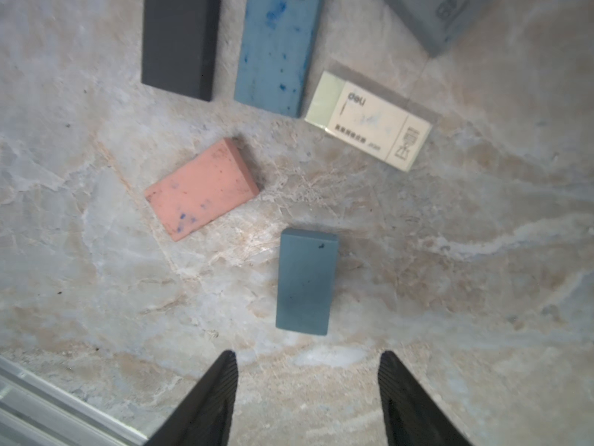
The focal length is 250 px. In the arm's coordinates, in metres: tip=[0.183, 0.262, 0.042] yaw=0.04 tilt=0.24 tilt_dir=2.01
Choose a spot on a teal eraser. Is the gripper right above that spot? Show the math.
Teal eraser: pixel (304, 281)
Going straight down, the gripper lands at: (315, 327)
Error right in the picture ≈ -0.005 m
Error up in the picture ≈ 0.021 m
Picture right, in the arm's axes = (cos(yaw), sin(yaw)) = (cos(0.04), sin(0.04)) = (0.999, 0.040)
Picture up, in the arm's axes = (-sin(yaw), cos(yaw)) = (-0.040, 0.999)
Move = error right * picture right + error up * picture up = -0.005 * (0.999, 0.040) + 0.021 * (-0.040, 0.999) = (-0.006, 0.021) m
New position = tip + move = (0.183, 0.262) + (-0.006, 0.021) = (0.177, 0.283) m
Length of the move = sqrt((-0.006)^2 + 0.021^2) = 0.022 m
Lined up (within 0.02 m)? 0.022 >= 0.02, so no
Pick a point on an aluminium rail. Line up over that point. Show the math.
Aluminium rail: pixel (26, 389)
Going straight down, the gripper lands at: (315, 327)
Error right in the picture ≈ -0.192 m
Error up in the picture ≈ -0.068 m
Picture right, in the arm's axes = (cos(yaw), sin(yaw)) = (cos(0.04), sin(0.04)) = (0.999, 0.040)
Picture up, in the arm's axes = (-sin(yaw), cos(yaw)) = (-0.040, 0.999)
Move = error right * picture right + error up * picture up = -0.192 * (0.999, 0.040) + (-0.068) * (-0.040, 0.999) = (-0.189, -0.076) m
New position = tip + move = (0.183, 0.262) + (-0.189, -0.076) = (-0.006, 0.186) m
Length of the move = sqrt((-0.189)^2 + (-0.076)^2) = 0.204 m
Lined up to begin with (within 0.02 m)? 0.204 >= 0.02, so no
